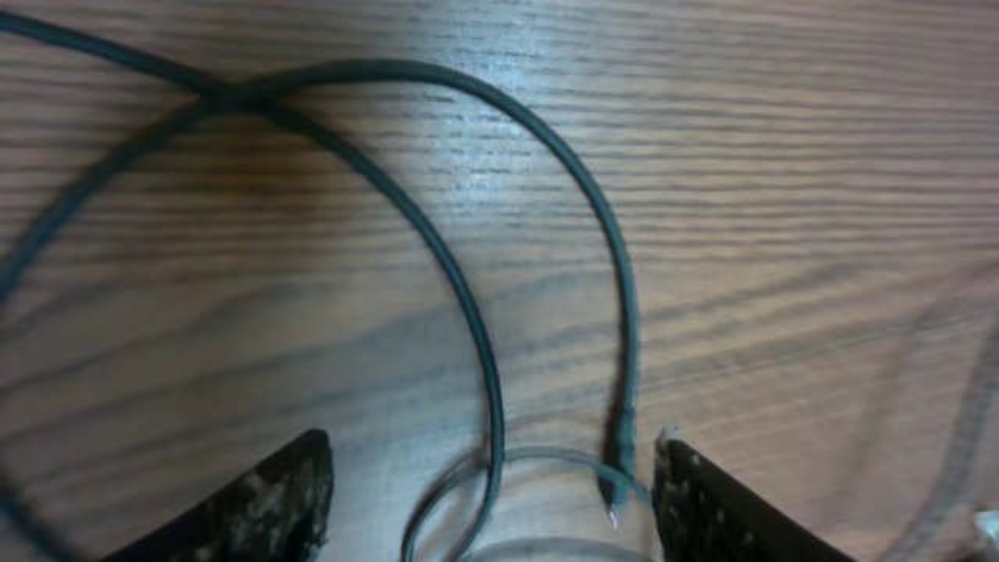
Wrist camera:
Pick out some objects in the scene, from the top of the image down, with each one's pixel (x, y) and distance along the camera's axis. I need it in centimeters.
- black cable: [258, 96]; 12.4 cm
- black cable: [465, 472]; 16.7 cm

